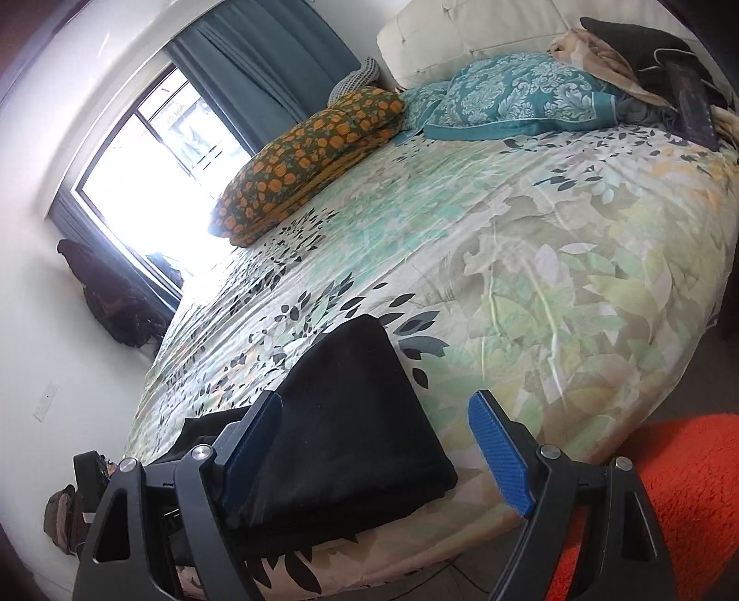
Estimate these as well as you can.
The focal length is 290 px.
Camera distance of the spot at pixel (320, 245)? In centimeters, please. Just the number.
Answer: 64
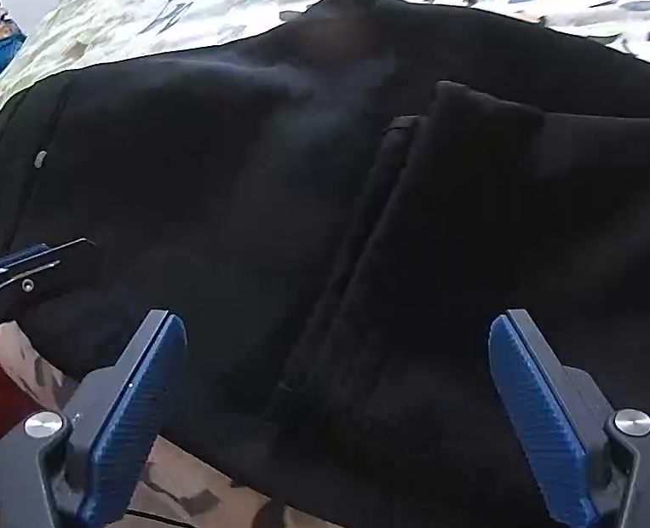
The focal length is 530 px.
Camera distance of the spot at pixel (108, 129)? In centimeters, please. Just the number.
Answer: 28
